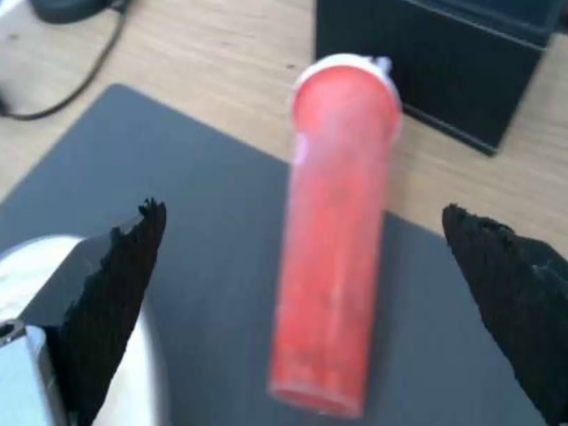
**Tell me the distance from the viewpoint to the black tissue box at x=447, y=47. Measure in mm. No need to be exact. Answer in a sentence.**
It's 290mm away.

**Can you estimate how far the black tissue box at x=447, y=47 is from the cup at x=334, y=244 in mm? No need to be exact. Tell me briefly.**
Roughly 179mm in a straight line.

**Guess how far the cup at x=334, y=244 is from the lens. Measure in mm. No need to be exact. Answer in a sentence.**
The depth is 213mm.

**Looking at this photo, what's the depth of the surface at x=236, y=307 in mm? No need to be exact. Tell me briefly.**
Approximately 264mm.

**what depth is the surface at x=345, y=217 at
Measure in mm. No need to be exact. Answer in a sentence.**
I'd estimate 219mm.

